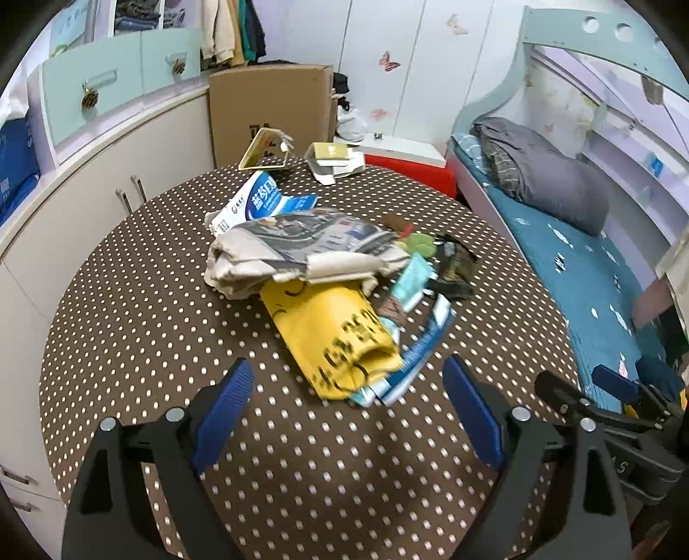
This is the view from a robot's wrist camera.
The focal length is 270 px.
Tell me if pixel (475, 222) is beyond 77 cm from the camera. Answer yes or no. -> no
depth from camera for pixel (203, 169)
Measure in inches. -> about 33.8 in
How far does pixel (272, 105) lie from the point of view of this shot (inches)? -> about 29.7 in
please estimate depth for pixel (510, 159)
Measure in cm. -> about 98.3 cm
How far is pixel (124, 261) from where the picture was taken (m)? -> about 0.211 m
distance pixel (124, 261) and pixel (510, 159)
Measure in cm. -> about 140.9 cm
